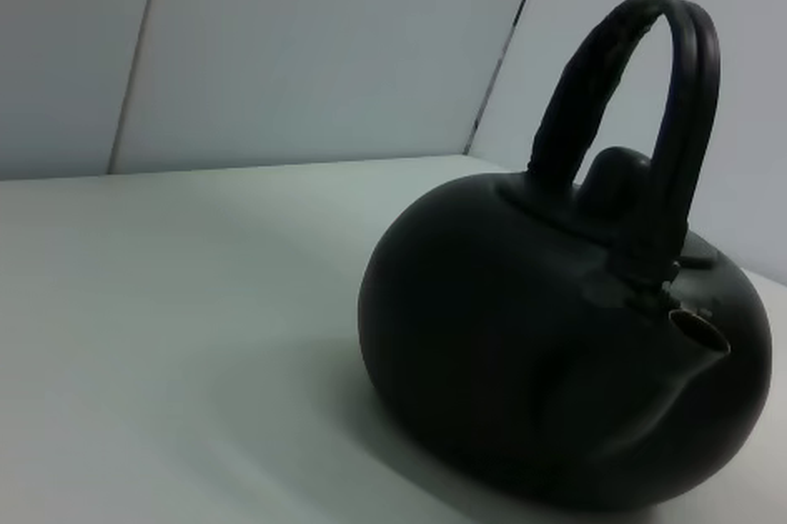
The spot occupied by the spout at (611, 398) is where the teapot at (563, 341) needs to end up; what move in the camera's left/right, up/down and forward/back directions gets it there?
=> Right 0.009m; down 0.015m; back 0.010m.
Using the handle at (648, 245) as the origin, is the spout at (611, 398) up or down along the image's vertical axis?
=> Down.
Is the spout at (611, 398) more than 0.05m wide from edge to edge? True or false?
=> False.
